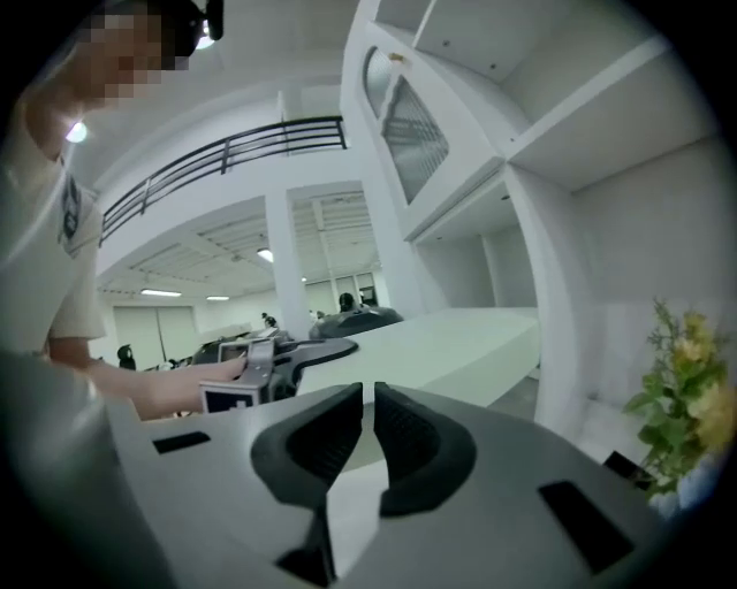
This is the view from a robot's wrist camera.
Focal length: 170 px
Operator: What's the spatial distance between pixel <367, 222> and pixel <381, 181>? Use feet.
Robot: 6.2
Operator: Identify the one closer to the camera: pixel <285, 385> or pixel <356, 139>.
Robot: pixel <285, 385>
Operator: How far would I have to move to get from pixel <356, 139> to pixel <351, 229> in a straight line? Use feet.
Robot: 5.4
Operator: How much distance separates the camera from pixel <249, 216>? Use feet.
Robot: 6.4
